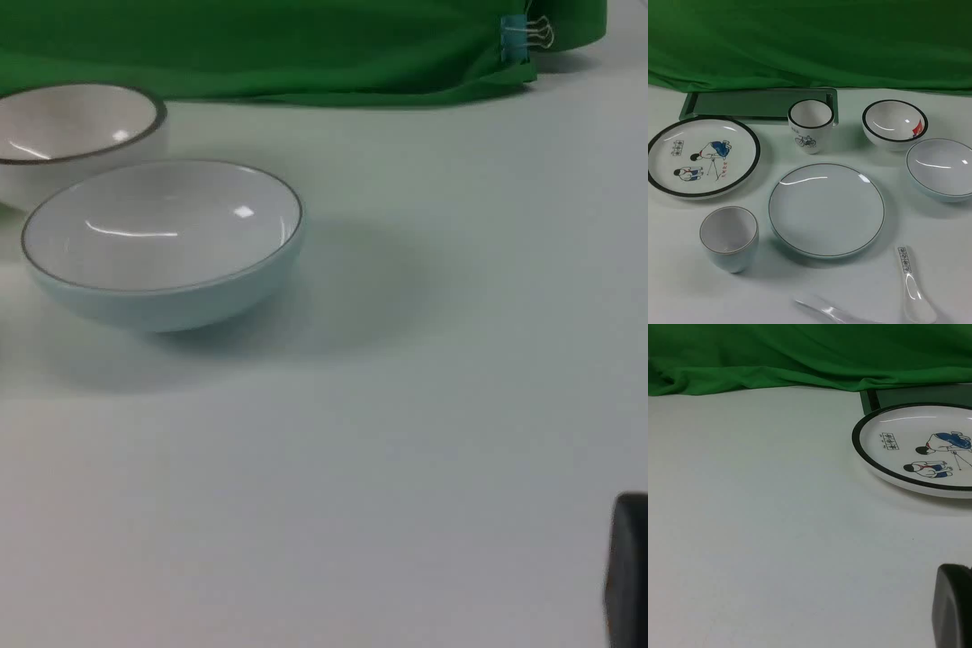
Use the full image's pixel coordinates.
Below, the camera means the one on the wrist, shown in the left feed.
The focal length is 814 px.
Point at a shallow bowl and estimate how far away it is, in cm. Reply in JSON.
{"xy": [164, 244], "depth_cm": 44.3}
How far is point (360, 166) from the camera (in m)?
0.532
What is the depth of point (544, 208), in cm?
48.8
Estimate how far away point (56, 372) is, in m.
0.360
